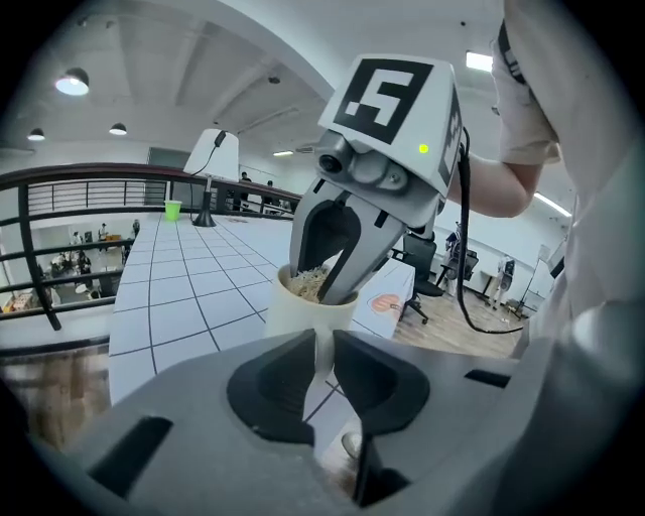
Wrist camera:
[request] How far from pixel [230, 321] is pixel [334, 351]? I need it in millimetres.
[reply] 144 millimeters
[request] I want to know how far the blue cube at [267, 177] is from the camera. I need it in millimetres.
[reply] This photo doesn't show any blue cube.
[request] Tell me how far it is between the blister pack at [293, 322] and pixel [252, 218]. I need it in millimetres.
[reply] I don't see a blister pack.
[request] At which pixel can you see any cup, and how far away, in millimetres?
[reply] [300, 314], 119 millimeters
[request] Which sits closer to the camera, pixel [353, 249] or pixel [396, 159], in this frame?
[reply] Pixel [396, 159]
